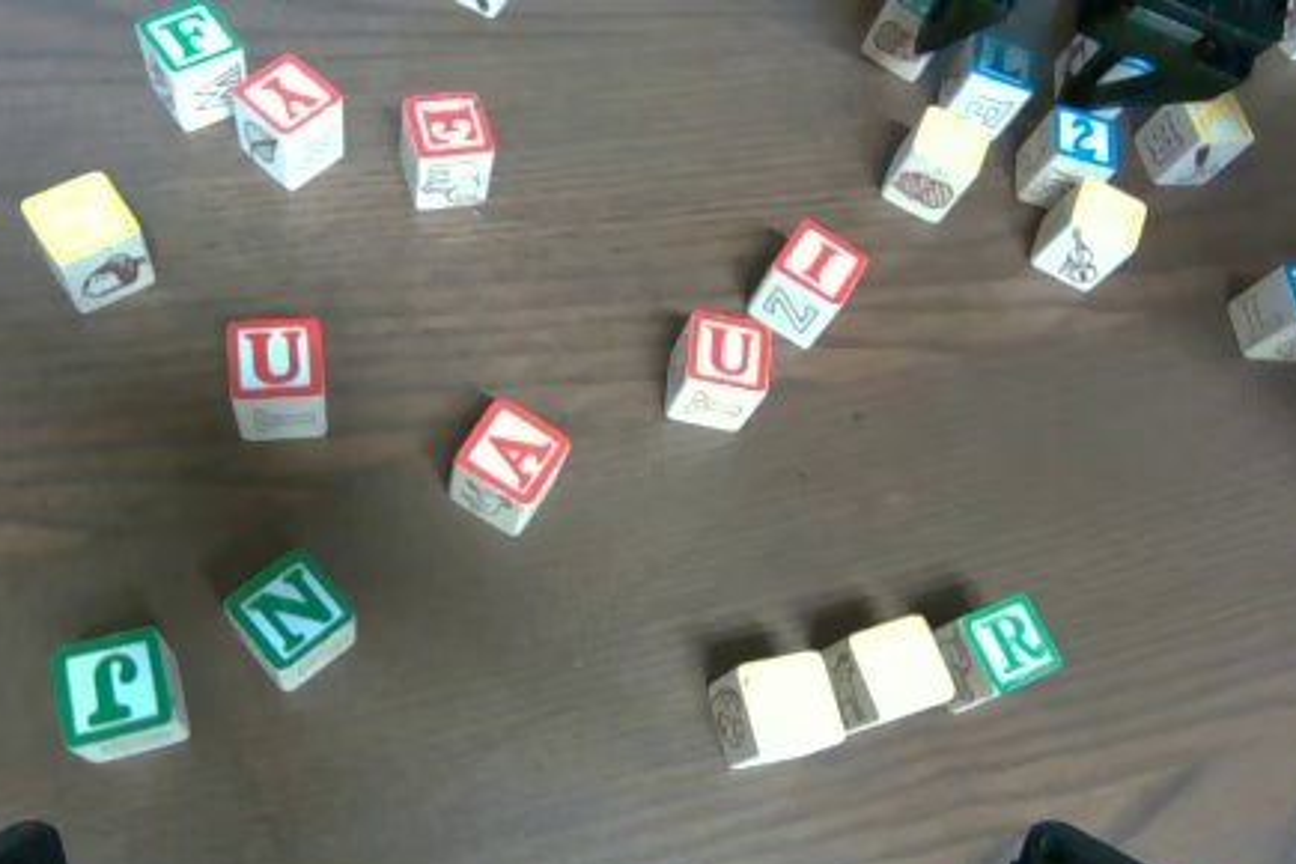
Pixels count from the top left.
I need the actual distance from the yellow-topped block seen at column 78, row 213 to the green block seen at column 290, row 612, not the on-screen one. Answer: 15.8 cm.
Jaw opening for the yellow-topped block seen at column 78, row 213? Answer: 3.0 cm.
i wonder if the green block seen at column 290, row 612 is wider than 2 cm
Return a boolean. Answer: True
